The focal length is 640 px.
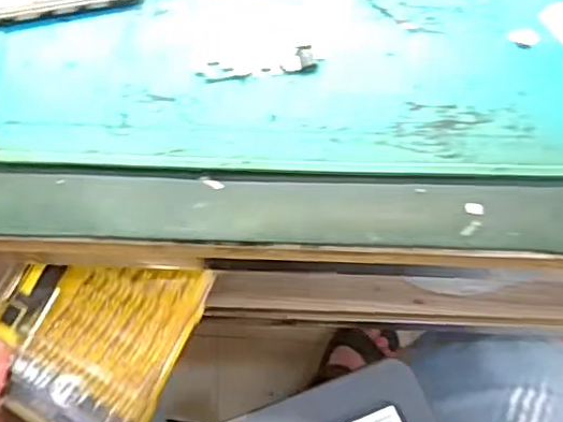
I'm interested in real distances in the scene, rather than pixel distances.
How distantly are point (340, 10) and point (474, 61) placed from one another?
74 mm

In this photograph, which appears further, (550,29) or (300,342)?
(300,342)

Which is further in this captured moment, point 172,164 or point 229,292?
point 229,292

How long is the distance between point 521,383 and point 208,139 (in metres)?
0.372

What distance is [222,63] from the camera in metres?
0.318

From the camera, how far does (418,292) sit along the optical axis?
0.461 m

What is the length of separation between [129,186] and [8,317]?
112mm

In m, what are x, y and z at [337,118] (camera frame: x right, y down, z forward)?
(0.026, -0.047, 0.324)

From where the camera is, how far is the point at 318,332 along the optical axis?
103.4 centimetres

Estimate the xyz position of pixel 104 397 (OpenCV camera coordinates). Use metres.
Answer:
(-0.091, 0.094, 0.329)

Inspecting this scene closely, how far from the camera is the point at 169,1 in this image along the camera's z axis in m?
0.326

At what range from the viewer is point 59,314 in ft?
1.122

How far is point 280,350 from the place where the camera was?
3.372 ft

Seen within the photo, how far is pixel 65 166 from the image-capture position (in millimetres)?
284

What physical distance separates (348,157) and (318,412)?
121 mm

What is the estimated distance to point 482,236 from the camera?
317 millimetres

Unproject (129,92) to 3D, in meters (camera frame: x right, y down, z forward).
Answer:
(-0.075, -0.058, 0.305)

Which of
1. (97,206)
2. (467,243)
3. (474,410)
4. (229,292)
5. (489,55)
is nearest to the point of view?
(97,206)

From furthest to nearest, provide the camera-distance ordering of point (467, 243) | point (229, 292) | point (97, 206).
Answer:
point (229, 292), point (467, 243), point (97, 206)

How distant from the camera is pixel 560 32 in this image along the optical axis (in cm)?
36.6

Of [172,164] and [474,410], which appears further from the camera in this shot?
[474,410]

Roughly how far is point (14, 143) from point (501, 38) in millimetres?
260

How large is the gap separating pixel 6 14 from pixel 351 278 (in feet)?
0.920
